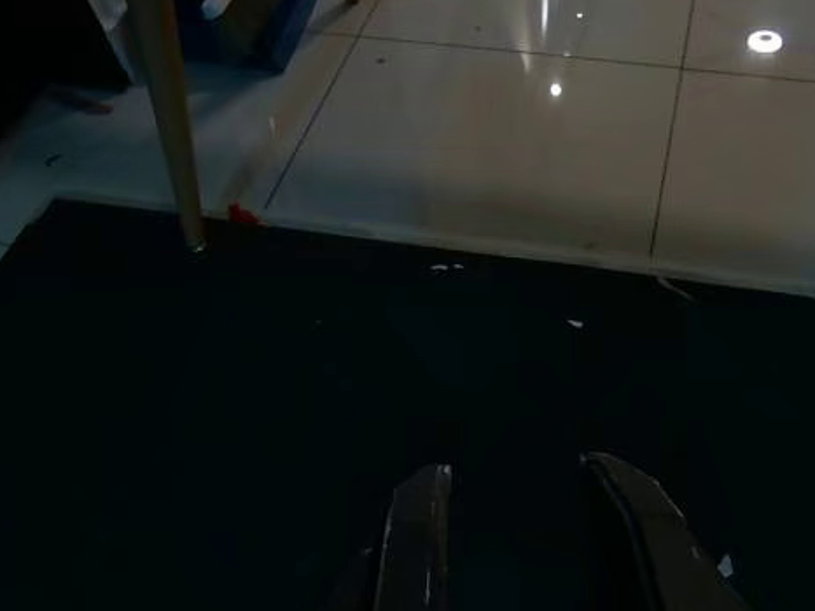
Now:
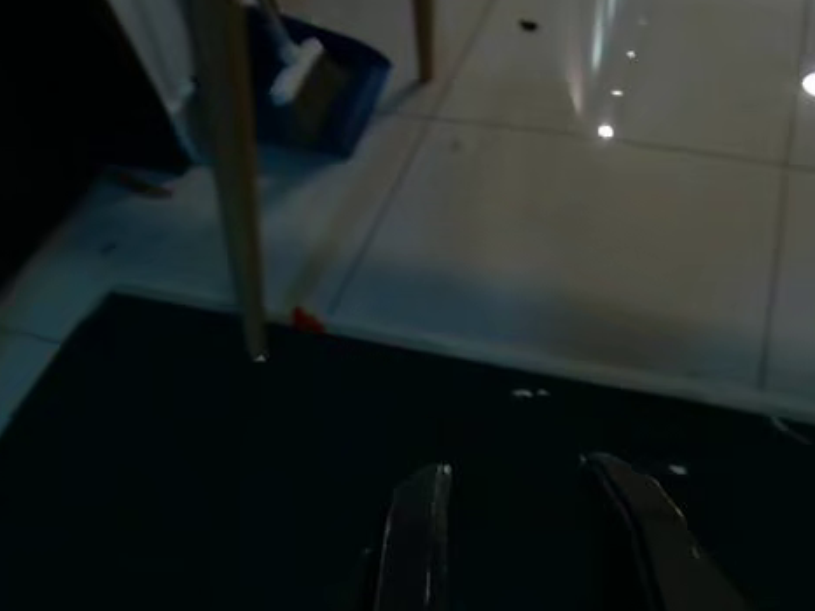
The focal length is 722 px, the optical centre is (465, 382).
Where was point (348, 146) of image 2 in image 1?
[281, 62]
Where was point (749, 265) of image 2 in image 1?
[645, 153]
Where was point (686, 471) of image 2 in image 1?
[583, 325]
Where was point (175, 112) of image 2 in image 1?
[110, 30]
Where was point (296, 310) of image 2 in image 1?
[232, 206]
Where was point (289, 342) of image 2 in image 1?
[225, 234]
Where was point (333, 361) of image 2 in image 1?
[265, 248]
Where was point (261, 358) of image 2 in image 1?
[199, 248]
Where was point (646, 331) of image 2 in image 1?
[550, 213]
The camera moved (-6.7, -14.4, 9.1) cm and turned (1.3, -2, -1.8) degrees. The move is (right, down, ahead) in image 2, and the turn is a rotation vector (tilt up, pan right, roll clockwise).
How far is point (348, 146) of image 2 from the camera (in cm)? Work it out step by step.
Same point in image 1: (281, 62)
Lens distortion: small
With the camera's turn undone = (281, 62) rotated by (-1.3, 2, 1.8) degrees = (319, 79)
Disparity in y = 79 - 146 = -67 px
Pixels from centre = 79 - 382 = -303 px
Depth = (focal length × move down - pixels from centre × move ahead) / disparity = (722 × (-14.4) - (-303) × 9.1) / (-67) = (-10396.8 - (-2757.3)) / (-67) = -7639.5 / (-67) = 114.0 cm
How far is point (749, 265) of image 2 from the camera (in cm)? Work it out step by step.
Same point in image 1: (645, 153)
Lens distortion: small
With the camera's turn undone = (645, 153) rotated by (-1.3, 2, 1.8) degrees = (678, 175)
Disparity in y = 175 - 265 = -90 px
Pixels from centre = 175 - 382 = -207 px
Depth = (focal length × move down - pixels from centre × move ahead) / disparity = (722 × (-14.4) - (-207) × 9.1) / (-90) = (-10396.8 - (-1883.7)) / (-90) = -8513.1 / (-90) = 94.6 cm
